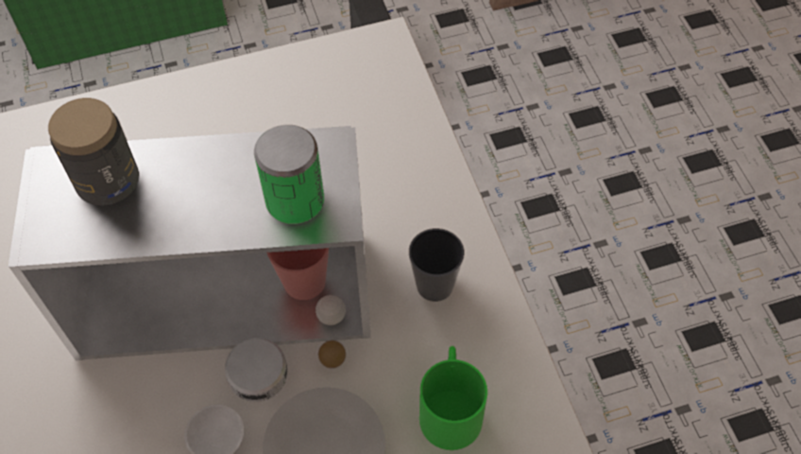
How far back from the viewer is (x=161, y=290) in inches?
56.63

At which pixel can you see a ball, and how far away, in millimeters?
(331, 309), 1374 millimeters

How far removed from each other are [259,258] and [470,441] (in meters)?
0.421

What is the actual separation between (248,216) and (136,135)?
1.635ft

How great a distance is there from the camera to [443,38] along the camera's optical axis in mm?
2957

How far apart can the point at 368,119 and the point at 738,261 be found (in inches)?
52.68

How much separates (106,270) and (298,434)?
0.394 m

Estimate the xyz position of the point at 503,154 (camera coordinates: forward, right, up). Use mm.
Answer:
(2725, 290, 203)

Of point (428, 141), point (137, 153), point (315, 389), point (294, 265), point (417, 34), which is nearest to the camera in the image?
point (137, 153)

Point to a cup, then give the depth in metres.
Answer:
(435, 259), 1.443 metres

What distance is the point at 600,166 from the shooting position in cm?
270.0

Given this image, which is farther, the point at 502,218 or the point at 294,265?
the point at 502,218

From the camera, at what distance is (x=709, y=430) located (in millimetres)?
2296

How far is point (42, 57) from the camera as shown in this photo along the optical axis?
9.398ft

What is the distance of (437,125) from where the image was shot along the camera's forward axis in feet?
5.283

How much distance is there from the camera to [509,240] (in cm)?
257.6

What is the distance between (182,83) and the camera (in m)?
1.662

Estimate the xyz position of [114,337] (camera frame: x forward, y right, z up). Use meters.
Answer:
(1.399, -0.412, -0.159)

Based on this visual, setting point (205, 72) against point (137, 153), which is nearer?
point (137, 153)
